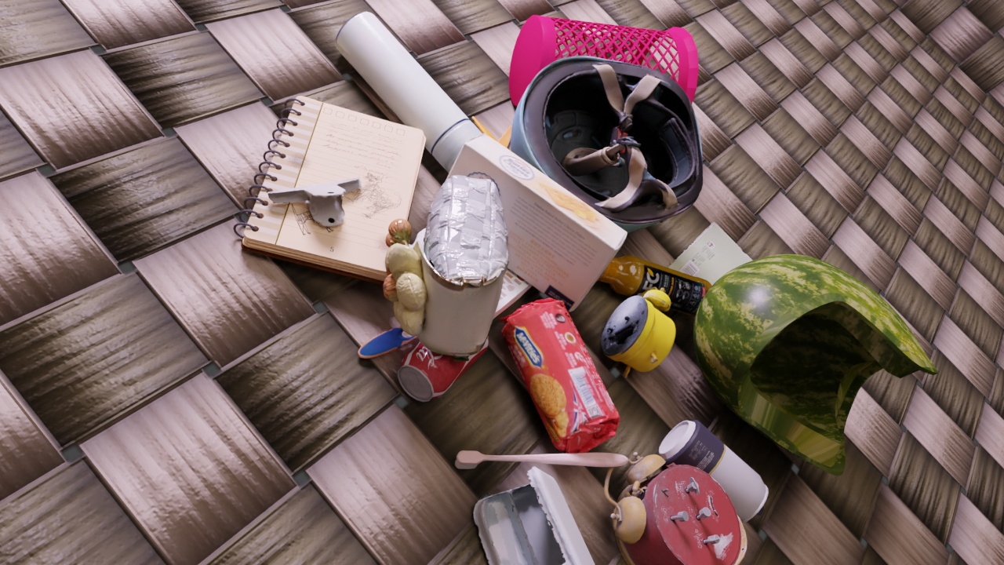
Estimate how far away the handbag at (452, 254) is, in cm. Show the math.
Endpoints: (479, 173), (436, 353)
True size ~ 18.3 cm
Size in pixels = sqrt((479 - 436)**2 + (353 - 173)**2) = 185 px
Focal length ~ 720 px
Depth = focal length * true size / size in pixels = 720 * 18.3 / 185 = 71.2 cm
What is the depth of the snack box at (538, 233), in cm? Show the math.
Endpoints: (450, 169), (601, 274)
True size ~ 21.2 cm
Size in pixels = sqrt((601 - 450)**2 + (274 - 169)**2) = 184 px
Depth = focal length * true size / size in pixels = 720 * 21.2 / 184 = 83.0 cm
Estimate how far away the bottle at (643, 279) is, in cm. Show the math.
Endpoints: (606, 268), (702, 299)
True size ~ 13.2 cm
Size in pixels = sqrt((702 - 606)**2 + (299 - 268)**2) = 101 px
Depth = focal length * true size / size in pixels = 720 * 13.2 / 101 = 94.1 cm
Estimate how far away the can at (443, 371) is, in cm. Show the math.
Endpoints: (398, 382), (488, 343)
True size ~ 9.9 cm
Size in pixels = sqrt((488 - 398)**2 + (382 - 343)**2) = 98 px
Depth = focal length * true size / size in pixels = 720 * 9.9 / 98 = 72.7 cm
